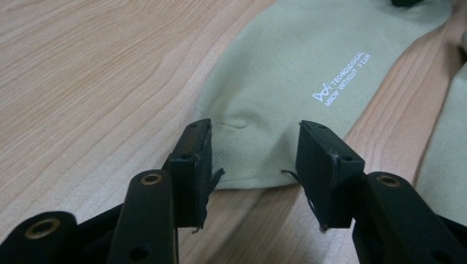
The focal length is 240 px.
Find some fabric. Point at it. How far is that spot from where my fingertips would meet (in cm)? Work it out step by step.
Where the fingertips would meet: at (254, 148), depth ≈ 11.4 cm
Fabric: at (301, 69), depth ≈ 13.3 cm
Forward = object depth - fingertip depth = 13.3 - 11.4 = 1.9 cm
Right of the fingertips ≈ 2.8 cm
Down from the fingertips ≈ -4.2 cm
Distance = √(forward² + right² + down²) = √(1.9² + 2.8² + (-4.2)²) = 5.4 cm
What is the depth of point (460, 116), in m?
0.124
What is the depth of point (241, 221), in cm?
10.1
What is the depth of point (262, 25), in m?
0.137
